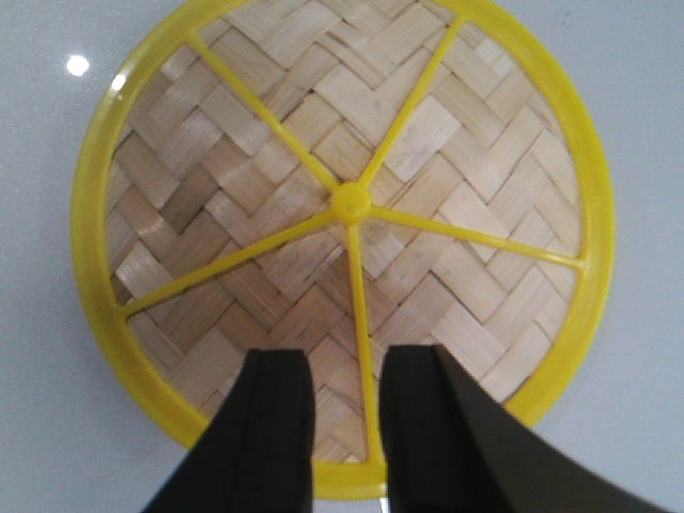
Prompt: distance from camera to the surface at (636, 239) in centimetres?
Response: 23.8 centimetres

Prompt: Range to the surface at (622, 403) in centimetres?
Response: 23.1 centimetres

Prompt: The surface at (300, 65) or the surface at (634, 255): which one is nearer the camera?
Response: the surface at (300, 65)

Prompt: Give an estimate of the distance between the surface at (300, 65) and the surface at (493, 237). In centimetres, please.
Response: 9.9 centimetres

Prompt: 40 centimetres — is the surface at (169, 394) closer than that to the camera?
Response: yes

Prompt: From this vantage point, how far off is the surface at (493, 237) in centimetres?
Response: 19.9 centimetres

